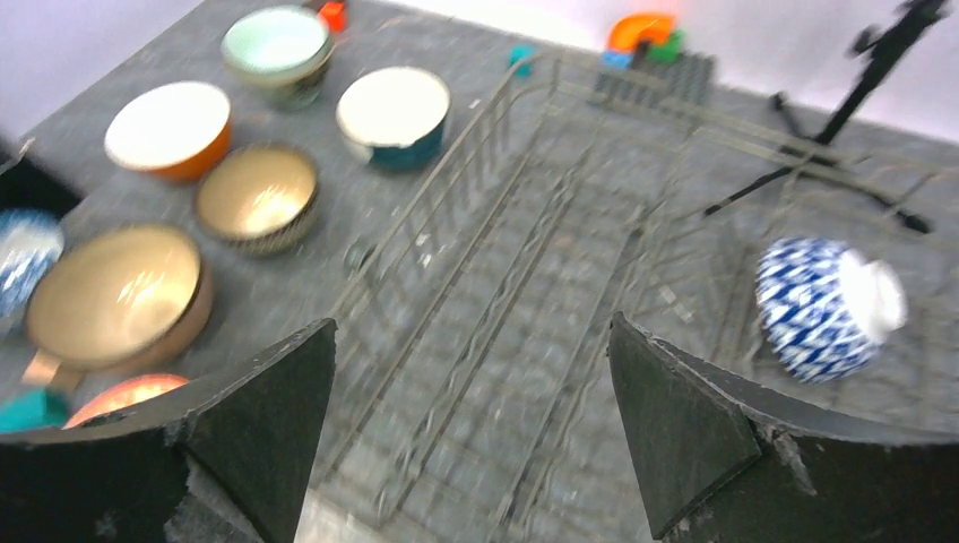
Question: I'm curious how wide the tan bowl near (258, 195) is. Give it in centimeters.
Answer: My estimate is 11.3 centimeters.

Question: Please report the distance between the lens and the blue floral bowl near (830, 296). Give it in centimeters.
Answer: About 33.1 centimeters.

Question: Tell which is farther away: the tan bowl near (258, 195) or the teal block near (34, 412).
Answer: Probably the tan bowl.

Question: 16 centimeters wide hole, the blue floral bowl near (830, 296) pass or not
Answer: Yes.

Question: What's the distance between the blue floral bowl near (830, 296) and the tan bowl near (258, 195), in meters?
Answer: Close to 0.490 meters.

